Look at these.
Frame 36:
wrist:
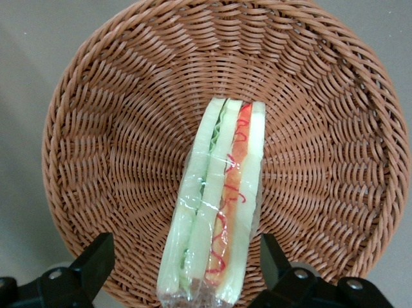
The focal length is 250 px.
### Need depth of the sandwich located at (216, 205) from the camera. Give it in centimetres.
Approximately 15.6 centimeters

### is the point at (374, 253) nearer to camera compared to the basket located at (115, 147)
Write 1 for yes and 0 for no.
1

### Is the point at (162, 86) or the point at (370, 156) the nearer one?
The point at (370, 156)

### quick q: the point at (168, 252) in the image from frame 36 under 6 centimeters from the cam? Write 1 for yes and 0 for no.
0

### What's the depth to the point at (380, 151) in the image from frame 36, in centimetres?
Approximately 18.8 centimeters

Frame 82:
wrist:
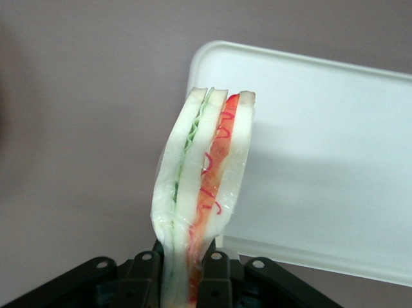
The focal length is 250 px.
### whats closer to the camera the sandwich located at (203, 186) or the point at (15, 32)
The sandwich located at (203, 186)

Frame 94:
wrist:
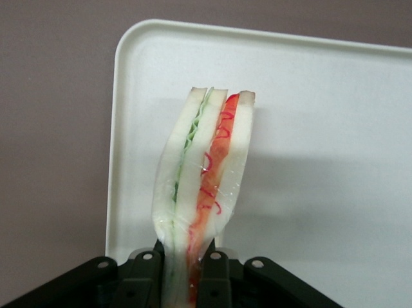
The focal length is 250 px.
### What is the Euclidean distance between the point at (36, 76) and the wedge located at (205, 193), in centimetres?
Approximately 19.7 centimeters

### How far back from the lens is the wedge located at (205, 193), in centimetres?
Approximately 13.5 centimeters

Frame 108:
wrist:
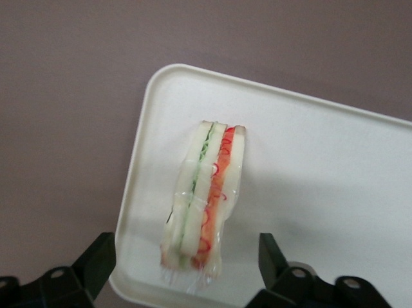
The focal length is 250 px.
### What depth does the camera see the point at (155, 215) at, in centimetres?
Approximately 27.9 centimeters

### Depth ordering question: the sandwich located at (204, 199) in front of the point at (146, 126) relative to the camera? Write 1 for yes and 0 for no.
1

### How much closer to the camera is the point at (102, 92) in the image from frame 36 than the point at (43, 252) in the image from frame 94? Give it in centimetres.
3.3 centimeters

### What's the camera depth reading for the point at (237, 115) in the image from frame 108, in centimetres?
Approximately 26.3 centimeters

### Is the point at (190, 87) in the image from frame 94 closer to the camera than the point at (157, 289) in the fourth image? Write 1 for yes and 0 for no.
1

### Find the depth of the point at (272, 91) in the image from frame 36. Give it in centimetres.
Approximately 22.2 centimeters

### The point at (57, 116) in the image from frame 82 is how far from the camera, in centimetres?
Approximately 32.7 centimeters

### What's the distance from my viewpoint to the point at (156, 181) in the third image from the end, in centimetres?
Approximately 13.9 centimeters

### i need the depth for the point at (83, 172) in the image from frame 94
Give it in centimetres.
Approximately 23.5 centimeters

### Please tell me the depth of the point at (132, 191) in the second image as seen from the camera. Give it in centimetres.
Approximately 34.3 centimeters

